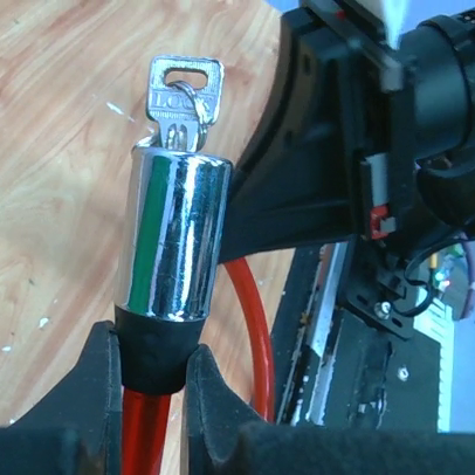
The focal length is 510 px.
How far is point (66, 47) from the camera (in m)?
0.403
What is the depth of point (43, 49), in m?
0.392
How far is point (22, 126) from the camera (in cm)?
34.9
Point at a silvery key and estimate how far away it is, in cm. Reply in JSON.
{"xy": [184, 100], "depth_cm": 12.3}
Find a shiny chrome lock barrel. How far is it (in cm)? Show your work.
Position in the image: (177, 234)
Edges: (157, 318), (183, 152)
Size in pixels = √((183 - 157)² + (318 - 152)²) = 168 px
Physical size ≈ 3.9 cm
Distance = focal length · physical size / size in pixels = 510 · 3.9 / 168 = 11.8 cm
